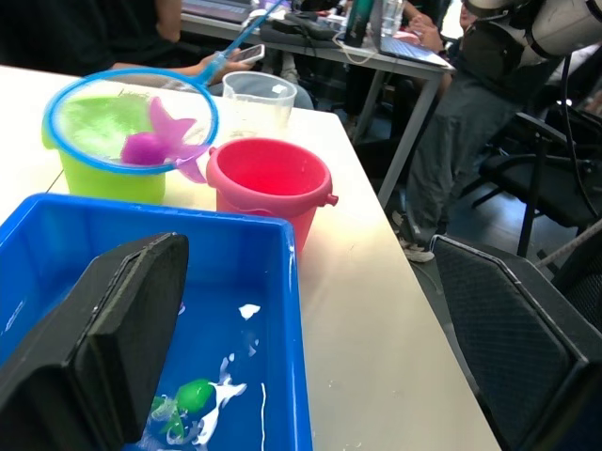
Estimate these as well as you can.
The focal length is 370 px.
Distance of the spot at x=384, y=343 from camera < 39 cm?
Yes
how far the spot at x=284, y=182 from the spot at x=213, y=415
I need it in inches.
8.8 in
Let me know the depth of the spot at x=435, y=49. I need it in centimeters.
127.6 cm
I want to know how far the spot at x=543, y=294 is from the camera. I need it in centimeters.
6.6 cm
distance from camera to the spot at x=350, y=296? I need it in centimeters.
33.4 cm
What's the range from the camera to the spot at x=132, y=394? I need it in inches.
2.5 in
